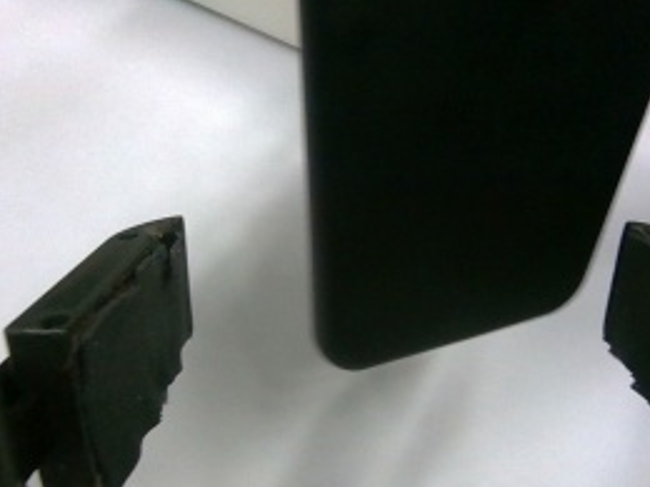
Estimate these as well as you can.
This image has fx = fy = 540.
From the lens, the point at column 61, row 263 is about 232 millimeters away.
The point at column 506, row 343 is at a depth of 224 millimeters.
Between the point at column 531, row 483 and the point at column 18, row 385, the lens is nearest to the point at column 18, row 385.
The image puts the point at column 348, row 483 at a depth of 190 millimeters.
The distance from the camera to the point at column 543, row 473 is 196 millimeters.
Along the camera's viewing axis, the point at column 61, row 78 is 294 millimeters out.
